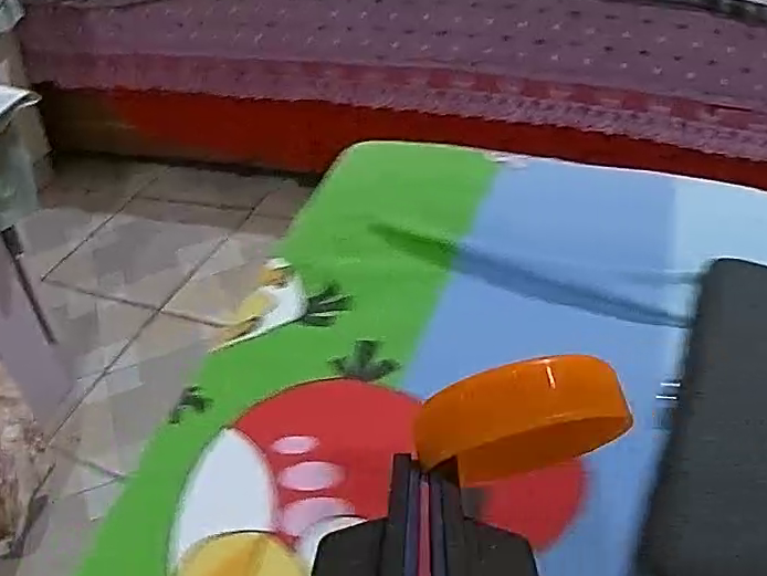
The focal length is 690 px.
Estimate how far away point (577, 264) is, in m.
0.293
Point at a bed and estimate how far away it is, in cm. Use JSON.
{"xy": [533, 11], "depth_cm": 91.8}
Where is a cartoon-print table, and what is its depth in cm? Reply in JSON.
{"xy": [533, 221], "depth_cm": 32.0}
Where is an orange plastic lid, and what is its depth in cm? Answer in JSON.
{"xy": [521, 419], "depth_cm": 10.7}
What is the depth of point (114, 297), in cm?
111.0
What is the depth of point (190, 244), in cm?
121.3
